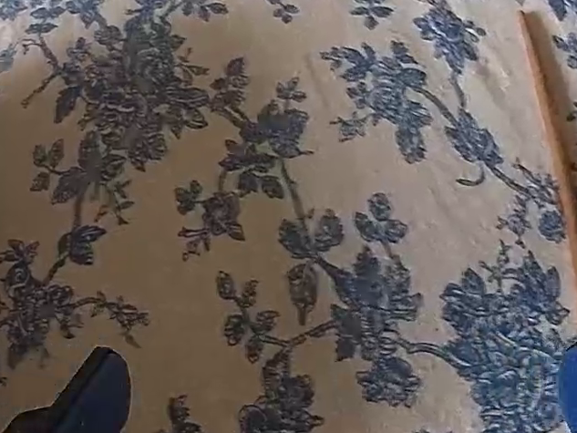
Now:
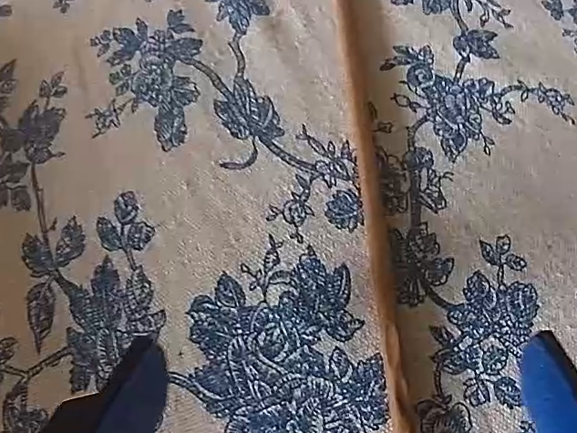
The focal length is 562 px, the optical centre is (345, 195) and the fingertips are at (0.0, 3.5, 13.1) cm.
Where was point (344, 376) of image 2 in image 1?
[557, 350]
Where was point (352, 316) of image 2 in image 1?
[561, 306]
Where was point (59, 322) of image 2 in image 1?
[323, 299]
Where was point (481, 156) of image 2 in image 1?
out of view
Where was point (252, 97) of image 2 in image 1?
[475, 128]
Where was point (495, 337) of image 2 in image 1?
out of view
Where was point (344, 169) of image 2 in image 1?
[549, 194]
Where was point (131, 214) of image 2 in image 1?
[385, 212]
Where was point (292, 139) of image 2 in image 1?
[509, 166]
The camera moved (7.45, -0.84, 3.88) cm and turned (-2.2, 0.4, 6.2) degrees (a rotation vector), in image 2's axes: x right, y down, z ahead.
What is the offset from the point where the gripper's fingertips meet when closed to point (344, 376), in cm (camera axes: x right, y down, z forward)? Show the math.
Match in image 1: (557, 350)
Lens distortion: too large to triangulate
Depth: about 13.6 cm
Right of the camera = (x - centre x) * depth / focal length = (344 - 345) * 13.6 / 562 = 0.0 cm
Down from the camera = (y - centre y) * depth / focal length = (376 - 195) * 13.6 / 562 = 4.4 cm
From the fingertips = (right, down, depth) - fingertips = (0.0, 4.4, 13.6) - (0.0, 3.5, 13.1) = (0.0, 0.9, 0.5) cm
Between the fingers? maybe
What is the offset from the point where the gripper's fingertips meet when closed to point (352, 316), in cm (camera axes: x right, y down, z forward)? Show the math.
Match in image 1: (561, 306)
Lens distortion: too large to triangulate
Depth: about 14.4 cm
Right of the camera = (x - centre x) * depth / focal length = (352 - 345) * 14.4 / 562 = 0.2 cm
Down from the camera = (y - centre y) * depth / focal length = (316 - 195) * 14.4 / 562 = 3.1 cm
From the fingertips = (right, down, depth) - fingertips = (0.2, 3.1, 14.4) - (0.0, 3.5, 13.1) = (0.2, -0.4, 1.3) cm
Between the fingers? maybe
